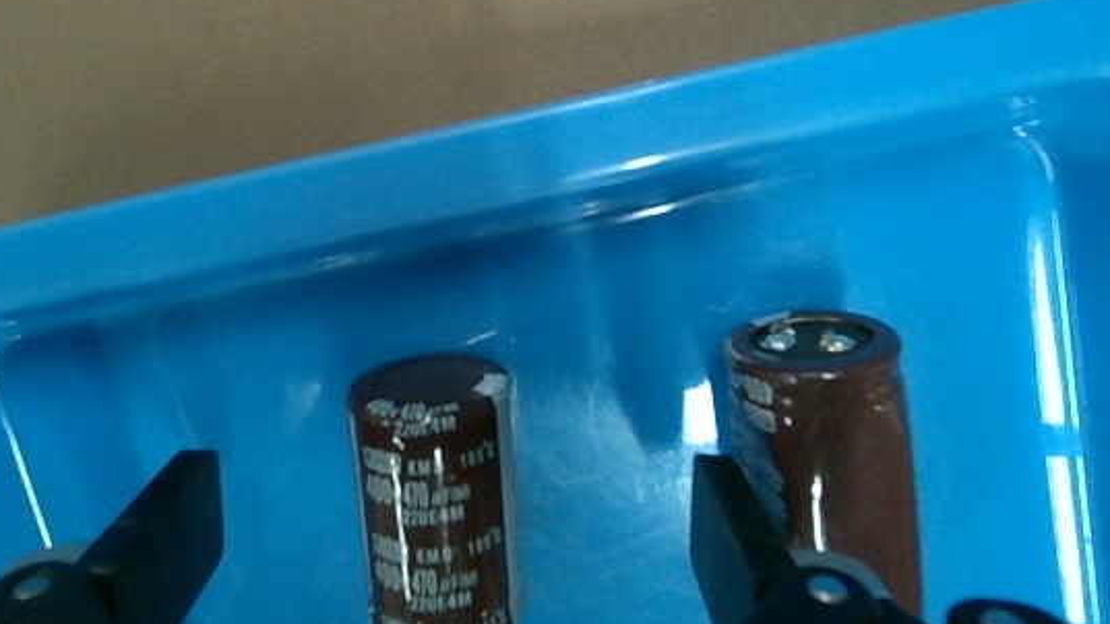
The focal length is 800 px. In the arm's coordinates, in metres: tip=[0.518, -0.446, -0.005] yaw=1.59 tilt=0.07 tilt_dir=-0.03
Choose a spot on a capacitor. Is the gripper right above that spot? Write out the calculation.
Capacitor: at (435, 498)
Going straight down, the gripper lands at: (456, 497)
Gap right in the picture ~ -0.001 m
Gap up in the picture ~ 0.014 m
Picture right, in the arm's axes = (cos(yaw), sin(yaw)) = (cos(1.59), sin(1.59)) = (-0.019, 1.000)
Picture up, in the arm's axes = (-sin(yaw), cos(yaw)) = (-1.000, -0.019)
Move = gap right * picture right + gap up * picture up = -0.001 * (-0.019, 1.000) + 0.014 * (-1.000, -0.019) = (-0.014, -0.001) m
New position = tip + move = (0.518, -0.446) + (-0.014, -0.001) = (0.504, -0.447) m
Length of the move = sqrt((-0.014)**2 + (-0.001)**2) = 0.014 m
Lined up (within 0.02 m)? 0.014 < 0.02, so yes
